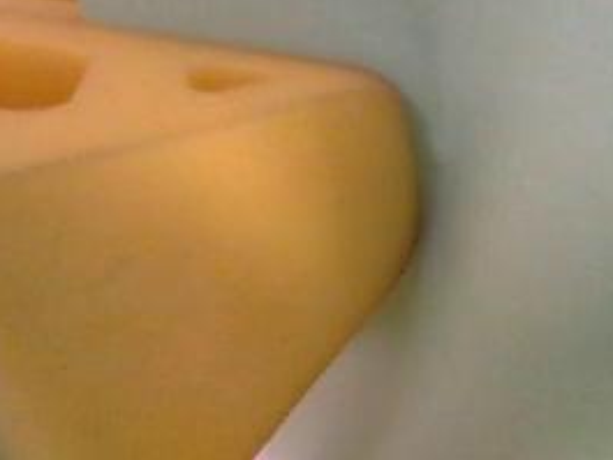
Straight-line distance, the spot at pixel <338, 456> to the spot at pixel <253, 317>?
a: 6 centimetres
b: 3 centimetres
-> b
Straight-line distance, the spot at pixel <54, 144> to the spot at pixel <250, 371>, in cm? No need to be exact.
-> 2 centimetres
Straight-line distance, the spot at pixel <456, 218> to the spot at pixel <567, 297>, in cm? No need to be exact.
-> 1 centimetre
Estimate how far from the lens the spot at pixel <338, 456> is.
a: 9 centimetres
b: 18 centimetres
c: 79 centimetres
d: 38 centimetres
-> a
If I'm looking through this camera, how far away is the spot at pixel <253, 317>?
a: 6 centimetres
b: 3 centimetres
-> a
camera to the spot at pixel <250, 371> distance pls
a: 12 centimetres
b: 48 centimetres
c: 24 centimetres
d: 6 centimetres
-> d
